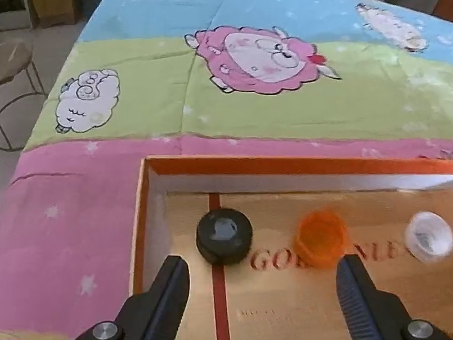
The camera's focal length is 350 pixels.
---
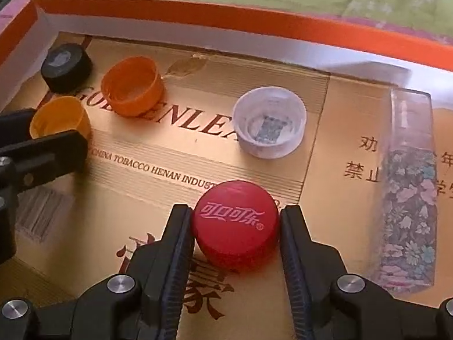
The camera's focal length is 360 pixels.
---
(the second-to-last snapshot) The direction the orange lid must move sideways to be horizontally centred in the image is left.
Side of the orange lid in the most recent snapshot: left.
